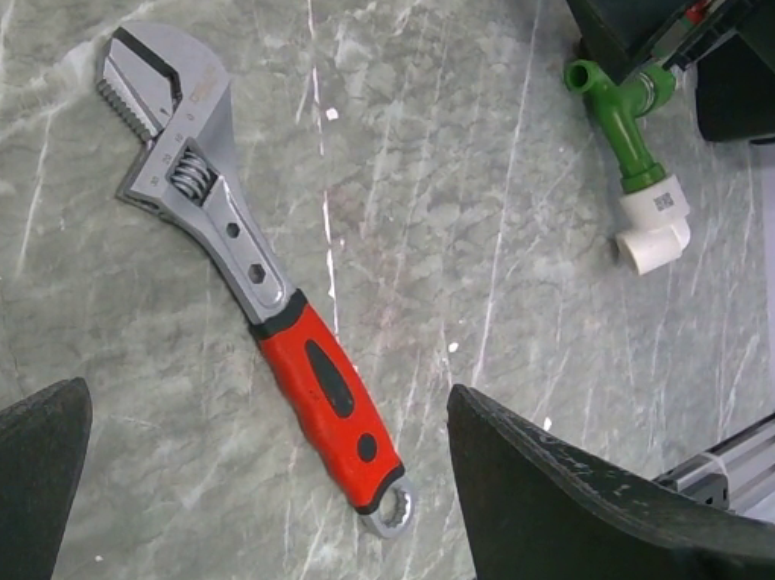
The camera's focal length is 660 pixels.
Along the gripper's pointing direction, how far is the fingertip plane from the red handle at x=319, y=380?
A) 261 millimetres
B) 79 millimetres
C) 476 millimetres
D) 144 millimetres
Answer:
B
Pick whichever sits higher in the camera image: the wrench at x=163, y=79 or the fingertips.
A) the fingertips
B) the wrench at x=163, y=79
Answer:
B
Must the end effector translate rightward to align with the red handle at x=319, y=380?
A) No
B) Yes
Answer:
B
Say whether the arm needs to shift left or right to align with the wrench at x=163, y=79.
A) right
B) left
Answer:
B
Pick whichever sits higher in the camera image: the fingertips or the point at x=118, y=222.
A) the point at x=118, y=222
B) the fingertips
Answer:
A
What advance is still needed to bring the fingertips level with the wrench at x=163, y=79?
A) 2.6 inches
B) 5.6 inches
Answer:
B
